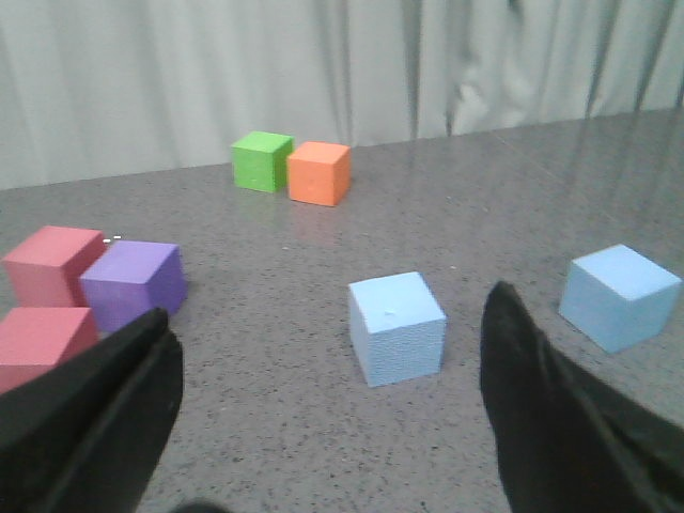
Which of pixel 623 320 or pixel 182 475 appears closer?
pixel 182 475

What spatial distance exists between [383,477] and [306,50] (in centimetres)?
57.0

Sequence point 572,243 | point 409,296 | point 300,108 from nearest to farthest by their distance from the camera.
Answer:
point 409,296
point 572,243
point 300,108

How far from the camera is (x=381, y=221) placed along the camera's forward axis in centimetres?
62.7

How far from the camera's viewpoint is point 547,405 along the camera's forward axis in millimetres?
86

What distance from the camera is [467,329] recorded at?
1.523 feet

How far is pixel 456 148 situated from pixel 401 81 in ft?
0.433

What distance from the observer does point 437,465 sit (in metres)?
0.355

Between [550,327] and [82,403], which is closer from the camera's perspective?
[82,403]

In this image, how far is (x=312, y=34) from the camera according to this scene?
72.5 cm

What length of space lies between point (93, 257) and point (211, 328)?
0.133 meters

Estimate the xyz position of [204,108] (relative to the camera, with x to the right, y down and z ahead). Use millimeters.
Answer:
(-194, -175, 740)

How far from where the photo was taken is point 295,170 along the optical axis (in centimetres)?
65.0

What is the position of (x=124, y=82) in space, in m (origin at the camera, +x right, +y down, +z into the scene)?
(-0.289, -0.199, 0.699)

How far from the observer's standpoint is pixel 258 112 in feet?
2.495

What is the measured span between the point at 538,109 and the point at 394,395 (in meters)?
0.644

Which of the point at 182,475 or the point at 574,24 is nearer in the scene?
the point at 182,475

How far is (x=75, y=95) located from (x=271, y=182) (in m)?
0.279

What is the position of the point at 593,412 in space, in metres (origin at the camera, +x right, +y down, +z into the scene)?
(0.036, 0.025, 0.075)

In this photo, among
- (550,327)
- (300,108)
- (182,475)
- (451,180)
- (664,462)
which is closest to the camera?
(664,462)

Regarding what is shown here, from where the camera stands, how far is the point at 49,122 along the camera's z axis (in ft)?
2.284

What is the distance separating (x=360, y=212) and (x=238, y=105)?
25.2 cm

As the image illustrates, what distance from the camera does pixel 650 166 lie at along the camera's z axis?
735 mm
